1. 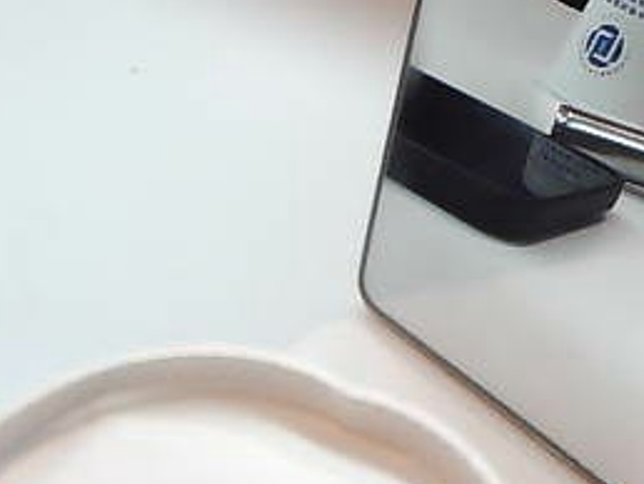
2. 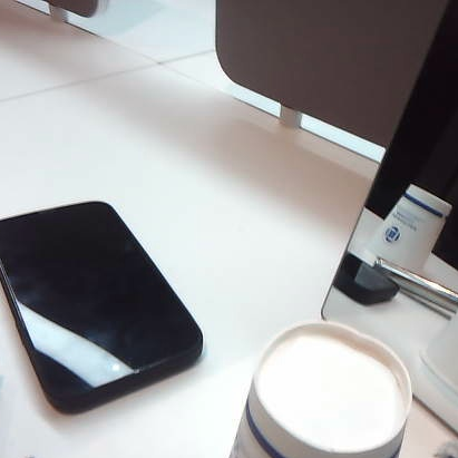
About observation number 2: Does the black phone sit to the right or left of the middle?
left

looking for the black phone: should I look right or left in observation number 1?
right

